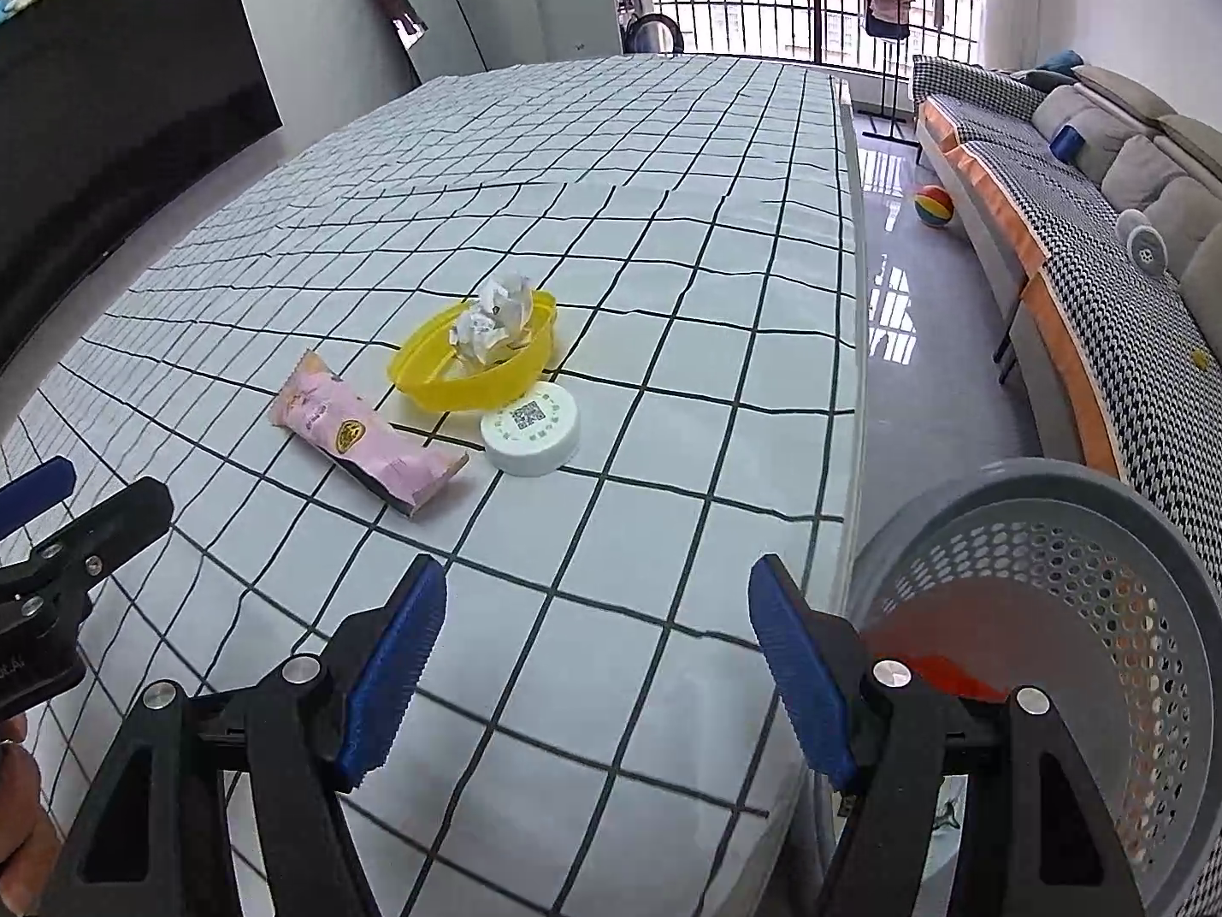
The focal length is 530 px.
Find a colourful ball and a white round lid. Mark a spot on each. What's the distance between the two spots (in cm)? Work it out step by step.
Colourful ball: at (935, 206), depth ≈ 158.3 cm
White round lid: at (533, 428), depth ≈ 19.1 cm
Offset in the image plane ≈ 161.9 cm
Depth offset = 158.3 - 19.1 = 139.2 cm
Total distance = √(offset in the image plane² + depth offset²) = √(161.9² + 139.2²) = 213.5 cm
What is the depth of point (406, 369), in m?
0.214
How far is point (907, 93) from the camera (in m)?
2.362
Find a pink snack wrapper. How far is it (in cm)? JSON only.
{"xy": [368, 437], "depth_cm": 17.9}
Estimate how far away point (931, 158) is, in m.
1.735
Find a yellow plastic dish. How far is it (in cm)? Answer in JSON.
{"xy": [475, 364], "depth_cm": 20.2}
